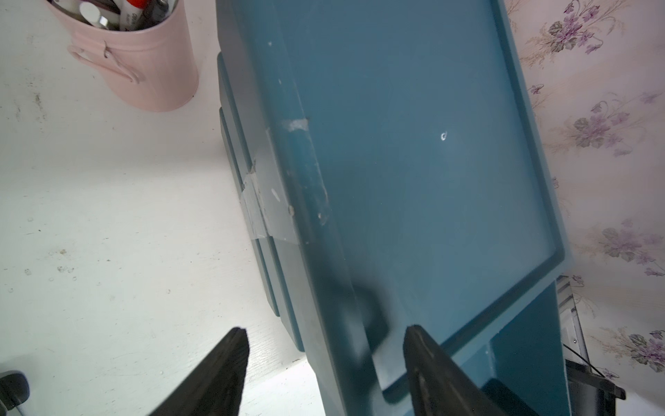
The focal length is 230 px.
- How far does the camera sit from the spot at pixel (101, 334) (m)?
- Approx. 0.228 m
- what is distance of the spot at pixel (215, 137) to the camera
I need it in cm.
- Approx. 28.7 cm
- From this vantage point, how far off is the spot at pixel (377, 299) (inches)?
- Approx. 4.1 in
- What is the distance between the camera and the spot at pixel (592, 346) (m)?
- Approx. 0.573 m
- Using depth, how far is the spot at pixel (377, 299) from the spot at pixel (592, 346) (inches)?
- Approx. 33.1 in
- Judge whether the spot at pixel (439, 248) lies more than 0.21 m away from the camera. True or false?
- False
